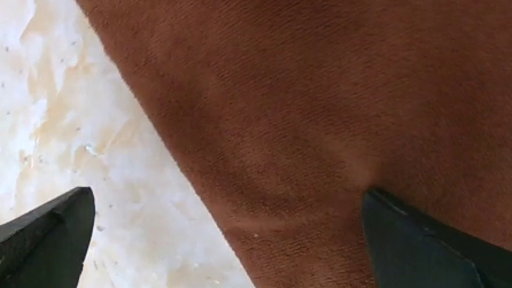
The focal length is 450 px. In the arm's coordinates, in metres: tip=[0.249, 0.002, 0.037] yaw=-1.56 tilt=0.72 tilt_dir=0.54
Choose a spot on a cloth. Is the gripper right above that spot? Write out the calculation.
Cloth: pixel (327, 30)
Spot straight below the gripper: (243, 188)
Error right in the picture ≈ 0.028 m
Error up in the picture ≈ 0.056 m
Picture right, in the arm's axes = (cos(yaw), sin(yaw)) = (cos(-1.56), sin(-1.56)) = (0.011, -1.000)
Picture up, in the arm's axes = (-sin(yaw), cos(yaw)) = (1.000, 0.011)
Move = error right × picture right + error up × picture up = 0.028 × (0.011, -1.000) + 0.056 × (1.000, 0.011) = (0.056, -0.027) m
Target = tip + move = (0.249, 0.002) + (0.056, -0.027) = (0.305, -0.025) m
Distance to move = √(0.056² + (-0.027)²) = 0.062 m
Lined up (within 0.02 m)? 0.062 ≥ 0.02, so no
